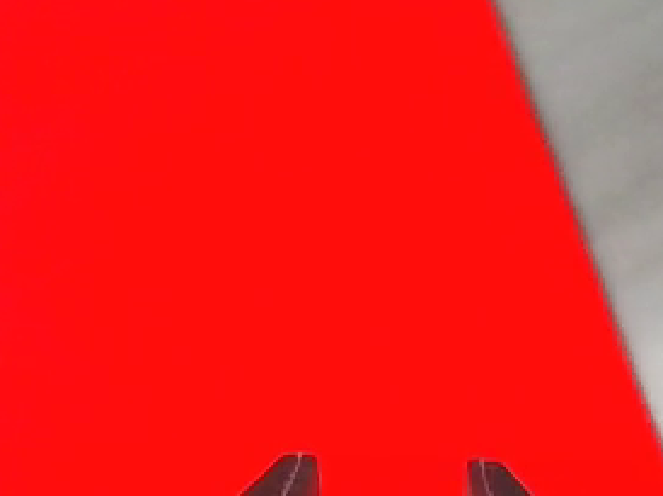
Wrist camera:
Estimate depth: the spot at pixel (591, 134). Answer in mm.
224 mm
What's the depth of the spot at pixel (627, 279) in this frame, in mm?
227 mm
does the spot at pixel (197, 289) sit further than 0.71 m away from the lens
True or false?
false
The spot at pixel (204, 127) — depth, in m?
0.271 m
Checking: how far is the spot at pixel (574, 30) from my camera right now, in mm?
221 mm
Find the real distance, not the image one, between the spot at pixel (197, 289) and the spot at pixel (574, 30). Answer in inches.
5.2 in
